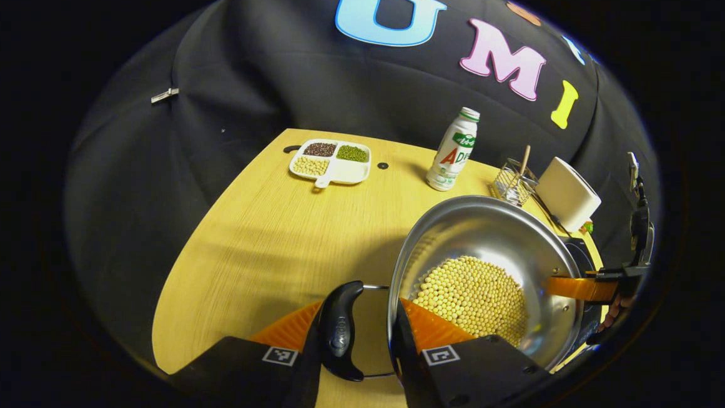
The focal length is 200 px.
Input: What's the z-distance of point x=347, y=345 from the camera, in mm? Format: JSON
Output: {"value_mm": 79}
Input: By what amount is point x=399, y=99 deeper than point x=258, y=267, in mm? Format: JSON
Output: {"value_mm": 312}
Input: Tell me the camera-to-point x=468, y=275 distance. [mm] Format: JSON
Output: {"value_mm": 203}
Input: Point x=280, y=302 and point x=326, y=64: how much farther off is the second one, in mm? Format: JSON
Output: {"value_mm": 234}
